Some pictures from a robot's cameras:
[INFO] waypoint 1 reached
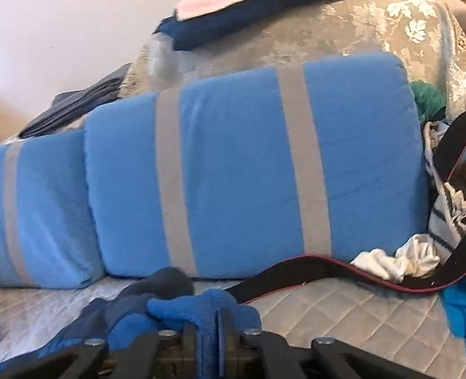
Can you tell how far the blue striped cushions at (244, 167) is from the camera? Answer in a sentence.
The blue striped cushions at (244, 167) sit 52.5 cm from the camera.

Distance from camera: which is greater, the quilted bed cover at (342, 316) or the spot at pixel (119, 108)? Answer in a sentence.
As for the quilted bed cover at (342, 316) and the spot at pixel (119, 108), the farther away is the spot at pixel (119, 108).

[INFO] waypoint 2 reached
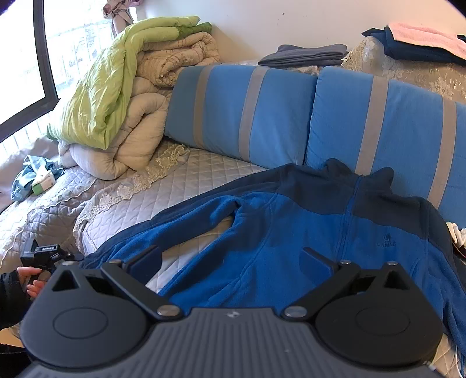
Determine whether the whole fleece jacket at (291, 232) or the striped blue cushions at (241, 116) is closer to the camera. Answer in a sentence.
Of the striped blue cushions at (241, 116) and the whole fleece jacket at (291, 232), the one nearer the lens is the whole fleece jacket.

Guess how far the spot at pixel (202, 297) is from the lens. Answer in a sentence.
The distance between the camera and the spot at pixel (202, 297) comes out to 35.7 cm.

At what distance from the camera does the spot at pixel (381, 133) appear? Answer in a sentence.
The depth of the spot at pixel (381, 133) is 42.5 cm.

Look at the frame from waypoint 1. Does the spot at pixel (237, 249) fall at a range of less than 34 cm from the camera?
No

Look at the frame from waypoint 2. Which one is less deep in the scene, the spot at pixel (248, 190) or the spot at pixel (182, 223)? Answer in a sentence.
Weighing the spot at pixel (248, 190) against the spot at pixel (182, 223) for camera distance, the nearer is the spot at pixel (182, 223).

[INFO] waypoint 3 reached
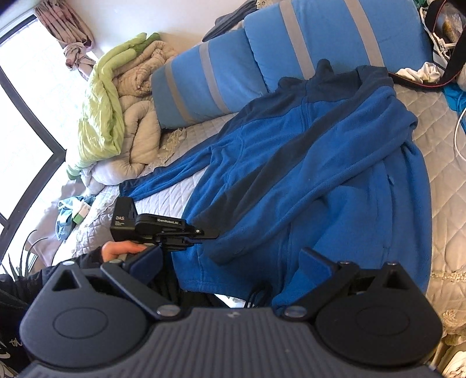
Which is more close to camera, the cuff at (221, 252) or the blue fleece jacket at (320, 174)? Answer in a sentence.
From the camera's viewpoint, the closer of the cuff at (221, 252) and the blue fleece jacket at (320, 174) is the blue fleece jacket.

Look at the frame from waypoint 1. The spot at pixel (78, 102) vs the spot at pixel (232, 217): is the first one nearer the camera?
No

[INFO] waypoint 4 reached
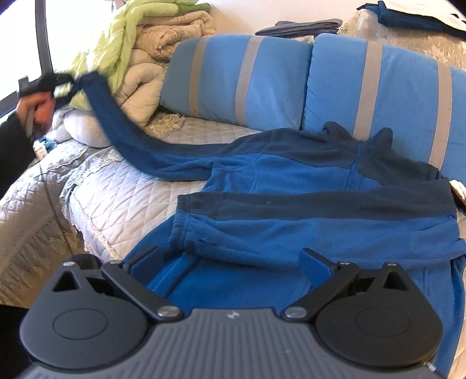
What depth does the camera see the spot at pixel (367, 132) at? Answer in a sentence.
The spot at pixel (367, 132) has a depth from the camera of 45.6 cm.

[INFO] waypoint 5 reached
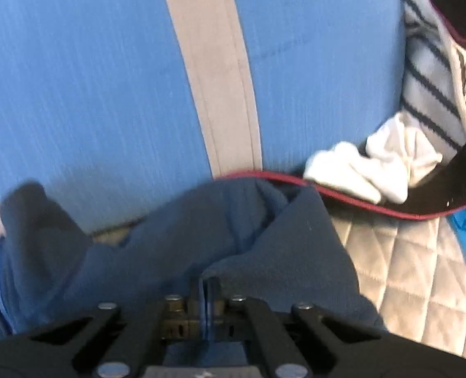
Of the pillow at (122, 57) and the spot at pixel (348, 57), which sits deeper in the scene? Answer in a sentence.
Given the pillow at (122, 57) and the spot at pixel (348, 57), the farther one from the lens is the spot at pixel (348, 57).

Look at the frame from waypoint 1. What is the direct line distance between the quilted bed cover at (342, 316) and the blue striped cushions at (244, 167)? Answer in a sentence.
Taking depth into account, the quilted bed cover at (342, 316) and the blue striped cushions at (244, 167) are 26.7 cm apart.

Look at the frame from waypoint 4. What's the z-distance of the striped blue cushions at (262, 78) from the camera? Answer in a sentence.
The striped blue cushions at (262, 78) sit 59.9 cm from the camera.

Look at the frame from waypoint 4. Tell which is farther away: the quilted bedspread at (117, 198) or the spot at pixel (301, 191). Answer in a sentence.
Between the quilted bedspread at (117, 198) and the spot at pixel (301, 191), the more distant from the lens is the quilted bedspread at (117, 198).

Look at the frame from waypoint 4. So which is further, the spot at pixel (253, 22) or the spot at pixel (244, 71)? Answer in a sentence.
Ranking the spot at pixel (253, 22) and the spot at pixel (244, 71) by depth, the farther comes out as the spot at pixel (253, 22).

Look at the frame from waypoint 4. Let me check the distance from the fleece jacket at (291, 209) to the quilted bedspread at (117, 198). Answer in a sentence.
The quilted bedspread at (117, 198) lies at a distance from the fleece jacket at (291, 209) of about 38.8 cm.

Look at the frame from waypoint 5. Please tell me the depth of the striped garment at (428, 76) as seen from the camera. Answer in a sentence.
In camera coordinates, the striped garment at (428, 76) has a depth of 22.5 cm.

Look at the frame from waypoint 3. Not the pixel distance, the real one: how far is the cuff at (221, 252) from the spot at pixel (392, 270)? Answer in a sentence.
The distance of the cuff at (221, 252) from the spot at pixel (392, 270) is about 31.6 cm.

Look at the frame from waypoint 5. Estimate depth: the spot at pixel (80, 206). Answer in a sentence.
The distance between the camera and the spot at pixel (80, 206) comes out to 18.8 cm.

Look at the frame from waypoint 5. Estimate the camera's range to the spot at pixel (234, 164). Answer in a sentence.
Along the camera's viewing axis, the spot at pixel (234, 164) is 20.2 cm out.

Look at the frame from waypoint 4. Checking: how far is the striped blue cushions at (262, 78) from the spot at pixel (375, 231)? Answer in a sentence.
The direct distance between the striped blue cushions at (262, 78) and the spot at pixel (375, 231) works out to 55.0 cm.

